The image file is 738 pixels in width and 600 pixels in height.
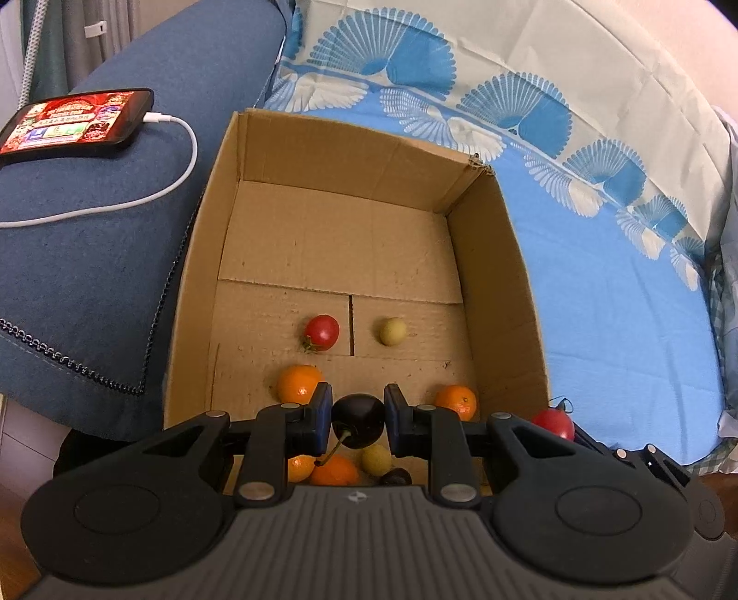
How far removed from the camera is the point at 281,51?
46.4 centimetres

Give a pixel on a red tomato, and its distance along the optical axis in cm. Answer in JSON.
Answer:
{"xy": [322, 331], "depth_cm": 30.3}

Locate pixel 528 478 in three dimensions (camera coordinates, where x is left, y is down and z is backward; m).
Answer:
(-0.036, 0.037, -0.061)

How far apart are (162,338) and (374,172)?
0.281 metres

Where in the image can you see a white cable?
(138, 201)

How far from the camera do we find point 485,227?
0.355 m

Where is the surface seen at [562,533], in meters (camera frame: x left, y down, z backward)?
(-0.036, 0.040, -0.043)

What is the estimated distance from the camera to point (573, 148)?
61.0 centimetres

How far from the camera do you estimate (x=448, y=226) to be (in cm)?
42.5

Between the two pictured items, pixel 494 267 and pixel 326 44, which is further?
pixel 326 44

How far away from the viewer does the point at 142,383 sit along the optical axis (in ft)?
0.779

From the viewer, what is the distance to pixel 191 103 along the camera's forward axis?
0.850ft

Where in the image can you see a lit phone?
(76,121)

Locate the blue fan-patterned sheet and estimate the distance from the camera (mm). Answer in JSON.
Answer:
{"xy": [600, 296], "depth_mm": 519}

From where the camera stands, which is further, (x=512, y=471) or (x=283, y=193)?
(x=283, y=193)

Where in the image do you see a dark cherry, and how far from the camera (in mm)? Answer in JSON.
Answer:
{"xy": [359, 419], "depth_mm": 129}

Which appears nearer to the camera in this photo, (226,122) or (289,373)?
(289,373)

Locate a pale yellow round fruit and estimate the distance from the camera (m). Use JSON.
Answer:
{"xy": [393, 331], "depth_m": 0.328}

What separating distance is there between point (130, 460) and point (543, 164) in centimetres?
80.3

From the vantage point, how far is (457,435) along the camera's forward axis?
0.081 meters

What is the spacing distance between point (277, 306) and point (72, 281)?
0.632ft

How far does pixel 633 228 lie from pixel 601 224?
7.25 inches

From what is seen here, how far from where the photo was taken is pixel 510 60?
480 mm
